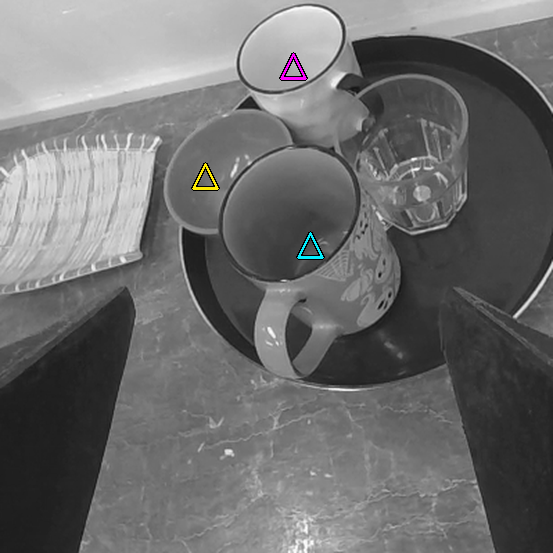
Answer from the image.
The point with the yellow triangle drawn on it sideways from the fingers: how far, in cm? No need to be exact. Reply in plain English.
That's 7 cm to the left.
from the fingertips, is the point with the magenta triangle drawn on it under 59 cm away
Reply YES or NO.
YES
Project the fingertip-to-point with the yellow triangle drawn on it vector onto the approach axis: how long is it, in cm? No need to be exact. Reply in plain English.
Looks like 24 cm.
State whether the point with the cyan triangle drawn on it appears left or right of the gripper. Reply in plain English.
I'd say right.
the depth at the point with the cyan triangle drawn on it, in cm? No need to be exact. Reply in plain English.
Looks like 39 cm.
